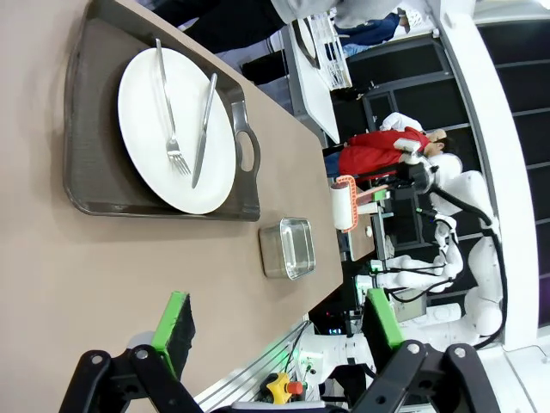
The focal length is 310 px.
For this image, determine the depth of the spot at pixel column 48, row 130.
About 25 cm.
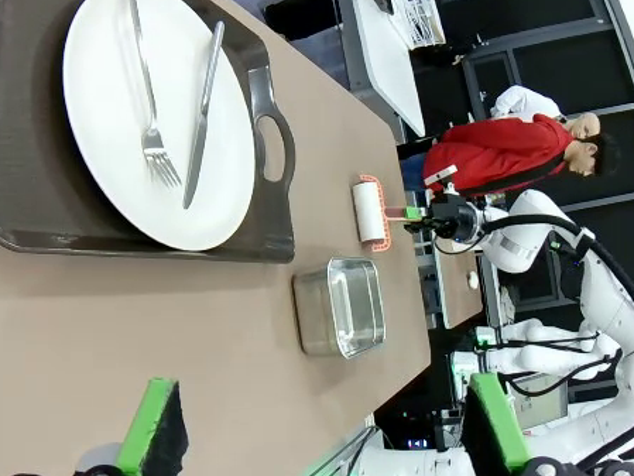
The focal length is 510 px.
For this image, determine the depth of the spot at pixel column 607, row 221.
About 438 cm.
